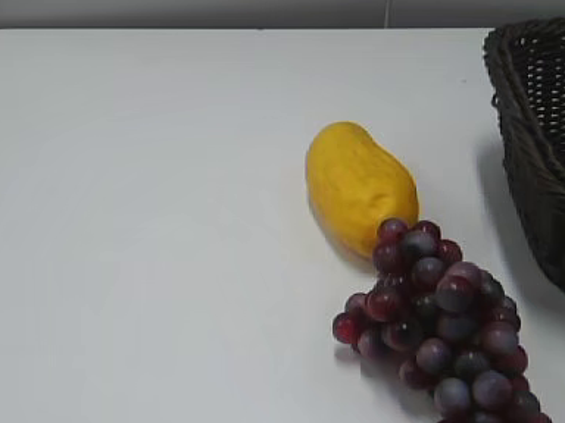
the grape at (493,389), width
(in cm)

1.7

Along the viewing direction, how far away is the yellow fruit? (in cm)

44.9

Now find how far the yellow fruit at (358,185) is from the grape at (493,389). (in cm)

17.1

